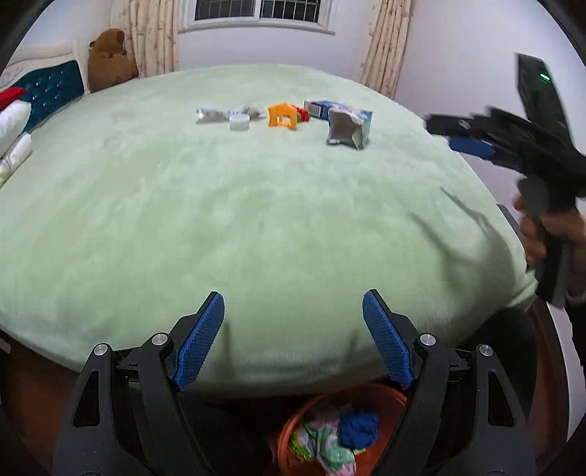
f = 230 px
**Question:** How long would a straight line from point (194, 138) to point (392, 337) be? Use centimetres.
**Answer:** 31.5 cm

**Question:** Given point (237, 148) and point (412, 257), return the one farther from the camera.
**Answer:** point (237, 148)

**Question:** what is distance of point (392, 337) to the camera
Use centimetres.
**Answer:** 7.6 cm

